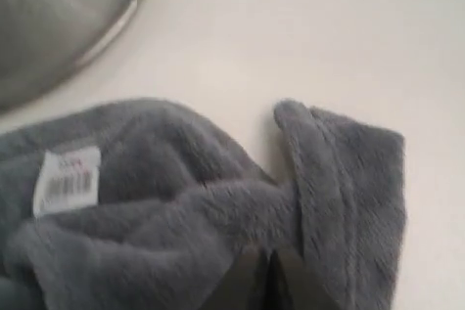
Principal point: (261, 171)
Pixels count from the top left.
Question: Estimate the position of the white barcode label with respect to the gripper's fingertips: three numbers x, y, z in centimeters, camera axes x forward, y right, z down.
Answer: 12.1, -9.7, -2.8

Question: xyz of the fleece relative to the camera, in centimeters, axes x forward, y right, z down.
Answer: 21.7, -4.3, 2.3

